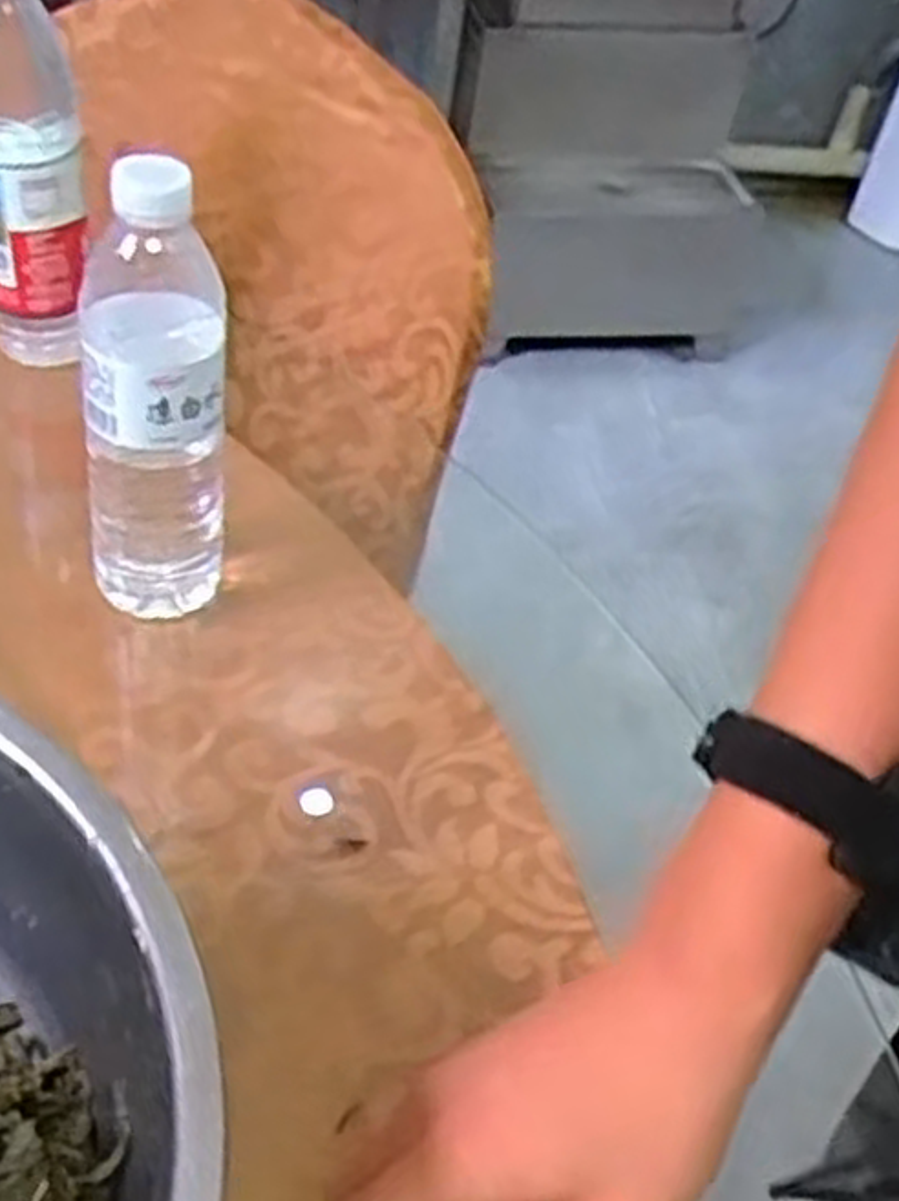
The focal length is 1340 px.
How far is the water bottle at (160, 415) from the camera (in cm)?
60.2
